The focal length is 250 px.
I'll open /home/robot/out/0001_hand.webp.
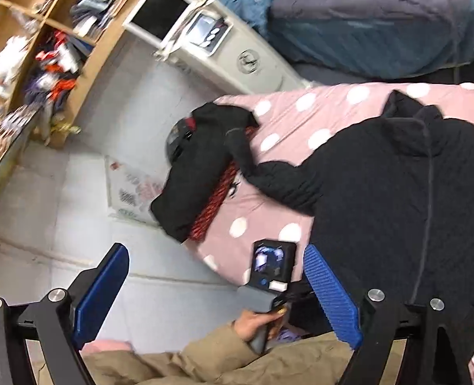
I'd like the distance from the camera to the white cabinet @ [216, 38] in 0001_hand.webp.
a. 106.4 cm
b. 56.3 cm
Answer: a
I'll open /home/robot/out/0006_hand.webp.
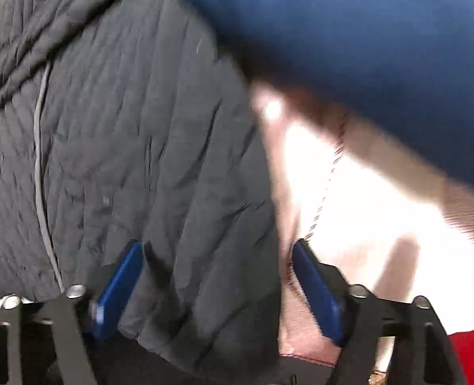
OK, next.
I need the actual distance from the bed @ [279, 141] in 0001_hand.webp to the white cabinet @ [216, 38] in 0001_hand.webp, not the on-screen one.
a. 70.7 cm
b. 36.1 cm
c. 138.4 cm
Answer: a
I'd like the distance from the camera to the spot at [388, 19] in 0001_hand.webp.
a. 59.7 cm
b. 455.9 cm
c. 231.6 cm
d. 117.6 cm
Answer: a
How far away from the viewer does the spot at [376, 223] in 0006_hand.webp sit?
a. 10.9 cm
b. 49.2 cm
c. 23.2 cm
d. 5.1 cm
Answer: a
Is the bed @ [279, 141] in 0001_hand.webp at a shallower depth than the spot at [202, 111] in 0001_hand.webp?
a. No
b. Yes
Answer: b
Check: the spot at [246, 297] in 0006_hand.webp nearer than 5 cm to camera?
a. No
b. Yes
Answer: a
